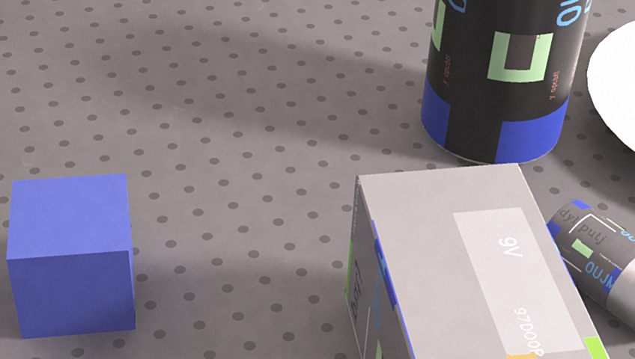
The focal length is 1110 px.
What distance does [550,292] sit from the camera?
40.0 cm

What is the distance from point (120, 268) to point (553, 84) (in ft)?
0.747

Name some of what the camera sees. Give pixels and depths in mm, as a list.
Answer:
- block [71, 256]: 443 mm

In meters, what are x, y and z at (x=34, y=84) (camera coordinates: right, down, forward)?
(-0.154, -0.052, 0.606)

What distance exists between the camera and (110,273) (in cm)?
45.2

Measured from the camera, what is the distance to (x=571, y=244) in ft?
1.606

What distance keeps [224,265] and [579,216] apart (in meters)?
0.161

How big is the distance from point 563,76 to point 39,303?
10.53 inches

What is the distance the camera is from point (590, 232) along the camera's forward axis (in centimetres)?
48.8

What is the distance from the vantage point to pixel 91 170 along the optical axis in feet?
1.817

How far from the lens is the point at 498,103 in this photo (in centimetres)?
53.8

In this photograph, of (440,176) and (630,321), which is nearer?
(440,176)

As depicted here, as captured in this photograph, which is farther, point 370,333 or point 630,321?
point 630,321

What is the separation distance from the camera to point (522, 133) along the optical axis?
551 mm

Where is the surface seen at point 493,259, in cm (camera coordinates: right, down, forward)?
(6.5, 3.0, 41.2)

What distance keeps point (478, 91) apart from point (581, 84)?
116mm

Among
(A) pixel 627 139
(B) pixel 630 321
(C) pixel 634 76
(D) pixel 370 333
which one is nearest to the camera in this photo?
(D) pixel 370 333

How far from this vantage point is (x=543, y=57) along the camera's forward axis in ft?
1.714
